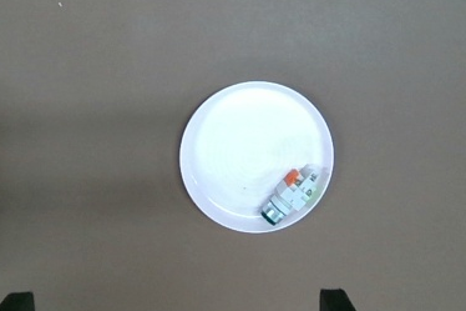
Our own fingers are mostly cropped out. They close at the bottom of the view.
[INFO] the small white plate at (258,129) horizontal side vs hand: Right.
